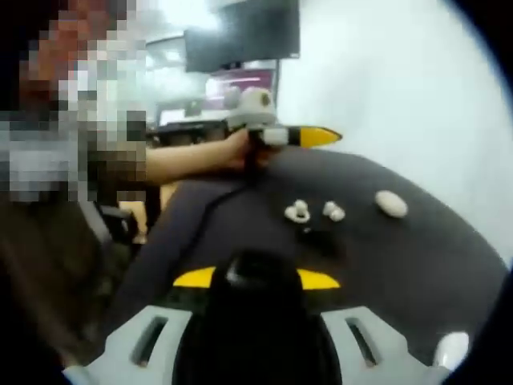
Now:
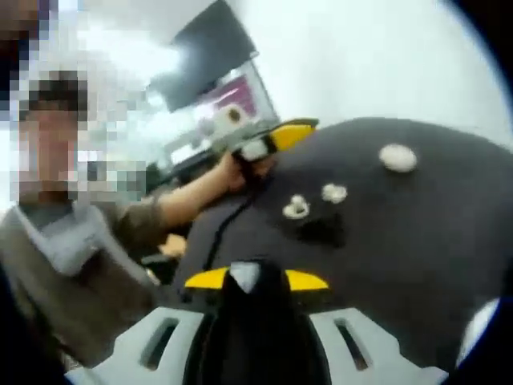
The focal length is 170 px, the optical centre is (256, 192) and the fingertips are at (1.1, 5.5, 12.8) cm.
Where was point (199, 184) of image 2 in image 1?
[189, 151]
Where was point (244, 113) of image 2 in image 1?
[271, 101]
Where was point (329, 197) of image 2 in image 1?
[329, 213]
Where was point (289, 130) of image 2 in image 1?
[318, 132]
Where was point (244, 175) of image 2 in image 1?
[245, 159]
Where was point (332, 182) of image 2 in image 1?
[333, 201]
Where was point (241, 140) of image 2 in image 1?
[262, 124]
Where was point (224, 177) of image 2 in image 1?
[225, 153]
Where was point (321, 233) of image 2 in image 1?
[320, 243]
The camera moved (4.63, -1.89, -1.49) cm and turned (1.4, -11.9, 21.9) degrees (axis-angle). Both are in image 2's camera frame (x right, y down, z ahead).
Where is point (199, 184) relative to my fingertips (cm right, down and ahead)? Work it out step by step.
Match in image 1: (189, 151)
Lens distortion: too large to triangulate
Depth by eye ≈ 33.7 cm
Right of the camera ≈ -11.8 cm
Down from the camera ≈ -1.7 cm
From the fingertips = (right, down, depth) - fingertips = (-11.8, -1.7, 33.7) - (1.1, 5.5, 12.8) = (-12.9, -7.2, 20.9) cm
Between the fingers? no
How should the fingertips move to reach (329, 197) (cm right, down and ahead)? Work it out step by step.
Match in image 1: (329, 213)
Lens distortion: small
Without the rotation = (329, 213) rotated by (-1.4, 11.9, -21.9) degrees = (379, 180)
Parallax in x = 379 - 329 = 50 px
Pixels from centre = 379 - 256 = 123 px
Depth = (focal length * move right - pixels from centre * move ahead) / parallax = (170 * 4.63 - 123 * (-1.49)) / 50 = (787.1 - (-183.27)) / 50 = 970.37 / 50 = 19.4 cm
Right of the camera ≈ 9.0 cm
Down from the camera ≈ 0.6 cm
From the fingertips = (right, down, depth) - fingertips = (9.0, 0.6, 19.4) - (1.1, 5.5, 12.8) = (7.9, -4.9, 6.6) cm
Between the fingers? no
